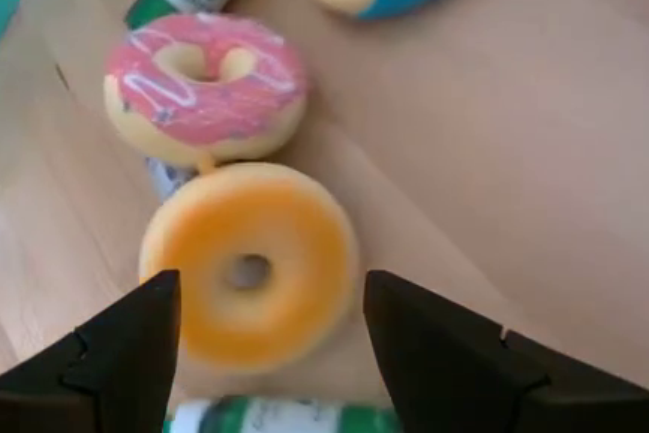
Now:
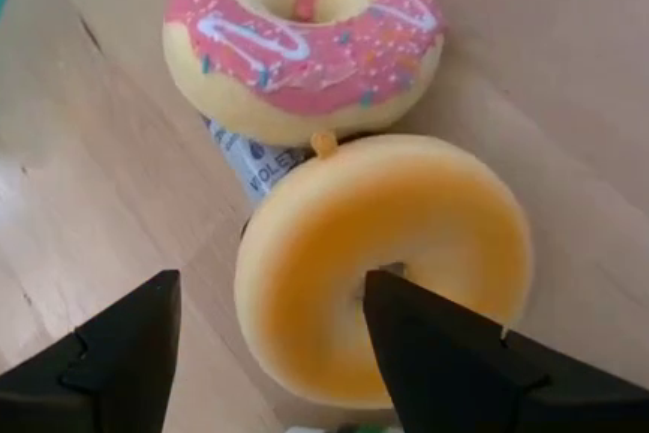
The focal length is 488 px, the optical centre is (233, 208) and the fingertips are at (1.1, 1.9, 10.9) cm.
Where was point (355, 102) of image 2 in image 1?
[228, 137]
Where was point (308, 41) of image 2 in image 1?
[197, 94]
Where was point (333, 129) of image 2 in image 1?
[212, 155]
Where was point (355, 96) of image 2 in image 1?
[228, 133]
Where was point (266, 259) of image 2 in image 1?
[157, 248]
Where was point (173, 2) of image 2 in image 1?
[110, 61]
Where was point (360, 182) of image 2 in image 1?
[227, 192]
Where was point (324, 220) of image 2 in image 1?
[198, 219]
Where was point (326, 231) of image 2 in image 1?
[200, 227]
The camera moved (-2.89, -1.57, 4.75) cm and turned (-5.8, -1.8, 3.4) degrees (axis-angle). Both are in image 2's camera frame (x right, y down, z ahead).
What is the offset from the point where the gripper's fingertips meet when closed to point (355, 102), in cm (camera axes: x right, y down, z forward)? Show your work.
In image 1: (228, 137)
Lens distortion: small
Without the rotation = (228, 137) rotated by (5.8, 1.8, -3.4) degrees = (238, 86)
Shift in x = 238 - 355 = -117 px
Pixels from centre = 238 - 233 = 5 px
Depth = (focal length · move right - pixels from centre · move ahead) / shift = (488 · (-2.89) - 5 · 4.75) / (-117) = (-1410.32 - 23.75) / (-117) = -1434.07 / (-117) = 12.3 cm
Right of the camera = (x - centre x) · depth / focal length = (355 - 233) · 12.3 / 488 = 3.1 cm
Down from the camera = (y - centre y) · depth / focal length = (102 - 208) · 12.3 / 488 = -2.7 cm
Offset = (right, down, depth) - fingertips = (3.1, -2.7, 12.3) - (1.1, 1.9, 10.9) = (2.0, -4.6, 1.4) cm
Is that point where the fingertips would close? no
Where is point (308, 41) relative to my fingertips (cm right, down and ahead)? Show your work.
In image 1: (197, 94)
Lens distortion: small
Without the rotation = (197, 94) rotated by (5.8, 1.8, -3.4) degrees = (203, 43)
Shift in x = 203 - 308 = -105 px
Pixels from centre = 203 - 233 = -30 px
Depth = (focal length · move right - pixels from centre · move ahead) / shift = (488 · (-2.89) - (-30) · 4.75) / (-105) = (-1410.32 - (-142.5)) / (-105) = -1267.82 / (-105) = 12.1 cm
Right of the camera = (x - centre x) · depth / focal length = (308 - 233) · 12.1 / 488 = 1.9 cm
Down from the camera = (y - centre y) · depth / focal length = (41 - 208) · 12.1 / 488 = -4.1 cm
Offset = (right, down, depth) - fingertips = (1.9, -4.1, 12.1) - (1.1, 1.9, 10.9) = (0.8, -6.0, 1.2) cm
Is that point where the fingertips would close? no
